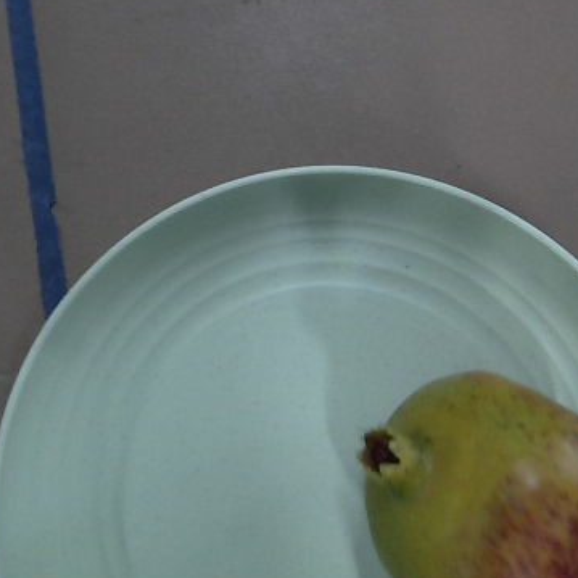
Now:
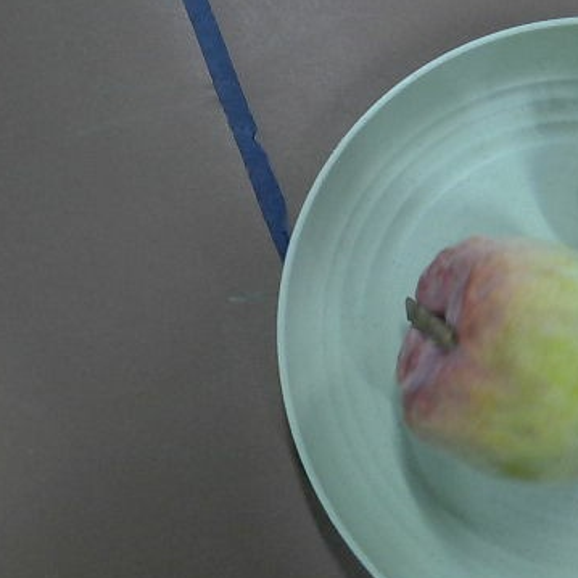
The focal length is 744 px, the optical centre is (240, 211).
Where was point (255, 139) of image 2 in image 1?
[51, 211]
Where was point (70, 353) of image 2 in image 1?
out of view
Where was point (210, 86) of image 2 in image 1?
[18, 143]
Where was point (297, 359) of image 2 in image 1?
[24, 466]
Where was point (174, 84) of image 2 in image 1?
out of view
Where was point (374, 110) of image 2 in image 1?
[157, 220]
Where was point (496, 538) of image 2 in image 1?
out of view
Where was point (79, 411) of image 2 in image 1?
out of view
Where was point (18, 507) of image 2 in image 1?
out of view
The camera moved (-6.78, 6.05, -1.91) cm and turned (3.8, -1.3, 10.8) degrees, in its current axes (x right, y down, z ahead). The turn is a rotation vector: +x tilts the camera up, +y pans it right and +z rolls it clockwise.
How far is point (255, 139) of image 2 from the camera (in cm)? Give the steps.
In image 1: (51, 211)
Lens distortion: small
With the camera's turn undone = (51, 211) rotated by (-3.8, 1.3, -10.8) degrees = (76, 294)
Shift in x = 76 - 255 = -179 px
Pixels from centre = 76 - 240 = -164 px
Depth = (focal length * move right - pixels from centre * move ahead) / shift = (744 * (-6.78) - (-164) * (-1.91)) / (-179) = (-5044.32 - 313.24) / (-179) = -5357.56 / (-179) = 29.9 cm
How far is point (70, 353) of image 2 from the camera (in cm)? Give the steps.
In image 1: out of view, so can't triangulate
Estimated depth ≈ 29.4 cm
